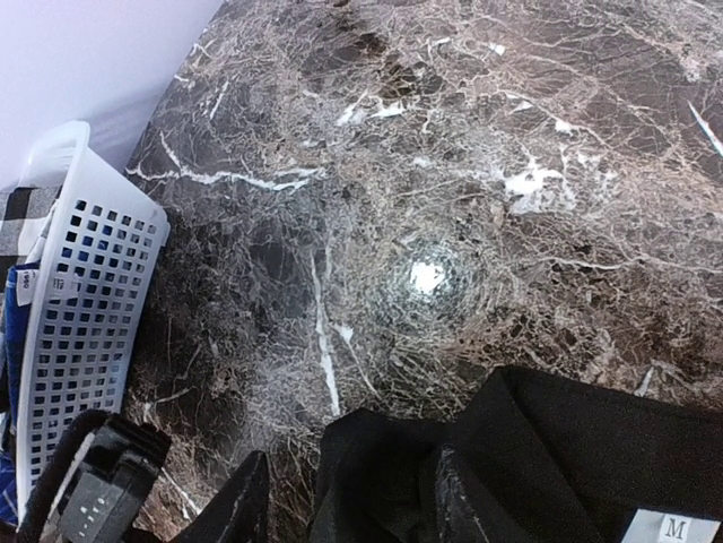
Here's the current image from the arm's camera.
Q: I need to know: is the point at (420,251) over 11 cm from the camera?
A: Yes.
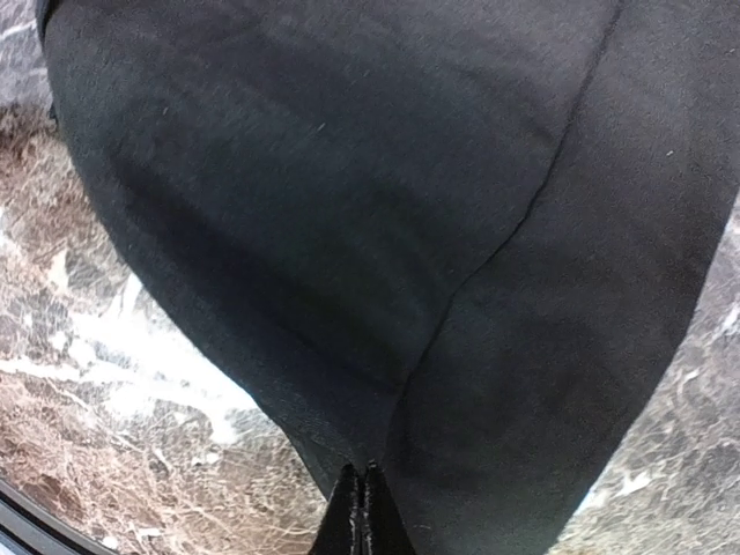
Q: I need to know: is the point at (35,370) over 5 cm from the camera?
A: Yes.
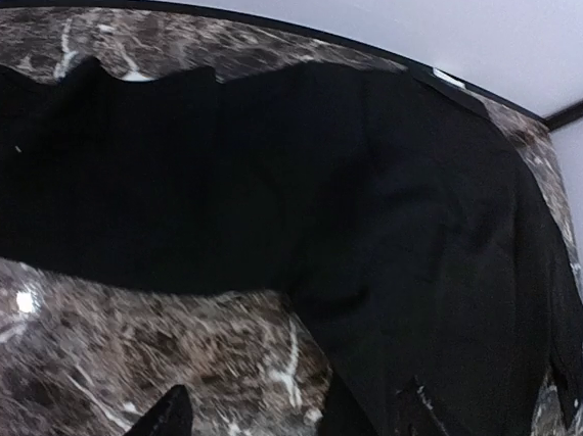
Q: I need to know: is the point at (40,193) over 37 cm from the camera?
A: No.
